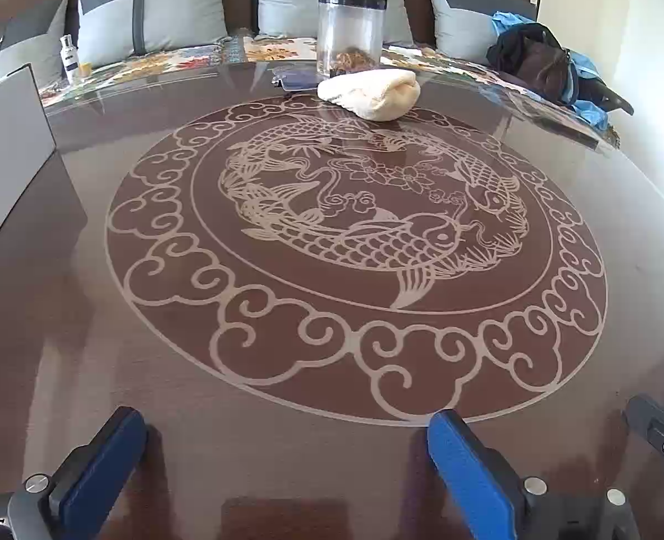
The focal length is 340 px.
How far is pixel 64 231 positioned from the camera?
0.543 ft

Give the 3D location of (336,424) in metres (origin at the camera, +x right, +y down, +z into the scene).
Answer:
(0.003, 0.054, 0.112)

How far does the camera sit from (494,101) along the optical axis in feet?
1.476

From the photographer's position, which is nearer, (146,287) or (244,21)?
(146,287)

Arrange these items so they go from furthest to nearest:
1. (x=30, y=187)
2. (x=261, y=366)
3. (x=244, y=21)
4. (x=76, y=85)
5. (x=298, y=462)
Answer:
(x=244, y=21) → (x=76, y=85) → (x=30, y=187) → (x=261, y=366) → (x=298, y=462)

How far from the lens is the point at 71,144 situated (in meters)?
0.253

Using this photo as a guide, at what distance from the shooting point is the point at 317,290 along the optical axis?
0.152 metres

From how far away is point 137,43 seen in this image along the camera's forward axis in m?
0.823

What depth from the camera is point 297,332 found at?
13.6cm

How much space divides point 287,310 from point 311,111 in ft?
0.744

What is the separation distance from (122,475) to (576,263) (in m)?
0.275

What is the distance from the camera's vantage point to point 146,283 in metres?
0.145

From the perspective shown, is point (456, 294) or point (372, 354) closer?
point (372, 354)

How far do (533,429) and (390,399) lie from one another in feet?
0.223

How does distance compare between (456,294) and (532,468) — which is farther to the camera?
(456,294)

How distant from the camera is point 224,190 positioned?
19.8cm

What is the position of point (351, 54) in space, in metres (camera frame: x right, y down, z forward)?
(0.035, -0.283, 0.384)

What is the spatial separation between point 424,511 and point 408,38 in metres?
1.405

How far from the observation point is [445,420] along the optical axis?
0.333ft

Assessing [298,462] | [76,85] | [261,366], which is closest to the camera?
[298,462]

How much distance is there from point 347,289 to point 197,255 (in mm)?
75

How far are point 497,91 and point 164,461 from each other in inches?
26.91

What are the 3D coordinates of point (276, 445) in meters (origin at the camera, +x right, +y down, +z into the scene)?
(-0.018, 0.059, 0.104)
